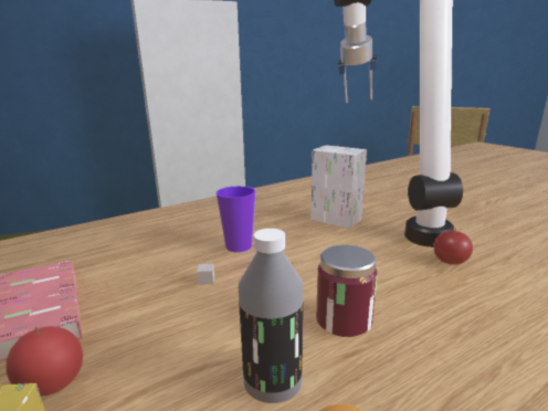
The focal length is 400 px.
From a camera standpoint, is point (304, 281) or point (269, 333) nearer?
point (269, 333)

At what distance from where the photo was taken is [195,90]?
2309 mm

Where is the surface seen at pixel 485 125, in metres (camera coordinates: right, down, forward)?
(1.205, -0.452, 2.337)

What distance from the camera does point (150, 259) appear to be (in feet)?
2.428

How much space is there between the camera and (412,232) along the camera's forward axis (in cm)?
78.1

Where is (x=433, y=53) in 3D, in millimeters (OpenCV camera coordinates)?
(282, -267, 730)

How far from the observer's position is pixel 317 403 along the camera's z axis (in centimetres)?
41.5

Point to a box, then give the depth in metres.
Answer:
(337, 185), 0.848 metres

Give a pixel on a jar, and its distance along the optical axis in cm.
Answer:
(346, 290), 48.9 cm

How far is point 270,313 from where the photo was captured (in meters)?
0.377

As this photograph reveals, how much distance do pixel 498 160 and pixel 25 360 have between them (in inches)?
58.13

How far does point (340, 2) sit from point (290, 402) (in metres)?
0.864

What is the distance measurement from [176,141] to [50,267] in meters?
1.751

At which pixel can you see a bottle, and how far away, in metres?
[271, 322], 0.380 metres

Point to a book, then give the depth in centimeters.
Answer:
(17,312), 53.2 centimeters

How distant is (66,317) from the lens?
1.701 ft

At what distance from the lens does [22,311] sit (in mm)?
534

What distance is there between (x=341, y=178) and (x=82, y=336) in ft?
1.839

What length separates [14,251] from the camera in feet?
2.560
